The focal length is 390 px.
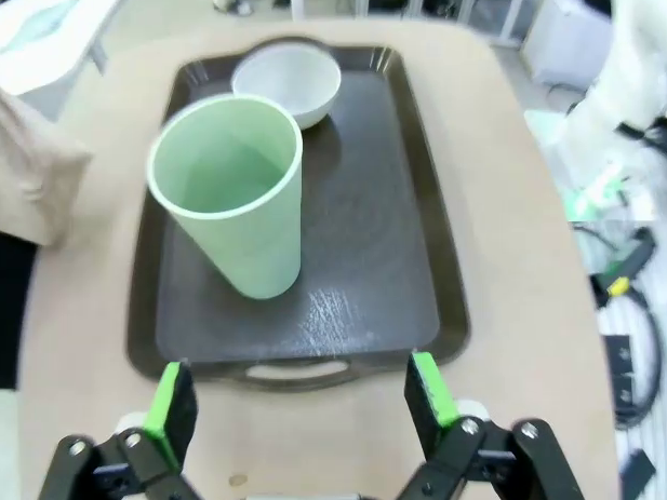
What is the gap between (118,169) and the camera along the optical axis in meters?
0.40

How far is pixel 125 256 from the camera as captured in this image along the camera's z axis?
35.4 centimetres

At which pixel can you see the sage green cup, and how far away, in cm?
(231, 197), 29.1 cm

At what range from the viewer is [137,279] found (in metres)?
0.32

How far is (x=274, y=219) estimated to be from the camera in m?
0.21

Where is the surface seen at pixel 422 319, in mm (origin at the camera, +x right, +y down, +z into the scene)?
(78, 60, 334)

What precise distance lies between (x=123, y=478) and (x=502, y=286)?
0.35 m

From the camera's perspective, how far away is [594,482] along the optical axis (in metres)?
0.26

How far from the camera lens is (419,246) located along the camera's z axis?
36.3cm

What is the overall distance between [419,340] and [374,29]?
0.46m

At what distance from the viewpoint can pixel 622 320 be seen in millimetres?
480

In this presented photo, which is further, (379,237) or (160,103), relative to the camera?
(160,103)

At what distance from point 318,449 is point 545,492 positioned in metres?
0.25

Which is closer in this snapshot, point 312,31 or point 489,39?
point 312,31

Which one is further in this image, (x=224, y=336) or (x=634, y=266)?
(x=634, y=266)

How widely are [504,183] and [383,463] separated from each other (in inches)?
12.31

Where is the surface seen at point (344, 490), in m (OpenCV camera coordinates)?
(0.009, 0.191, 0.271)

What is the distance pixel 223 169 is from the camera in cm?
26.5
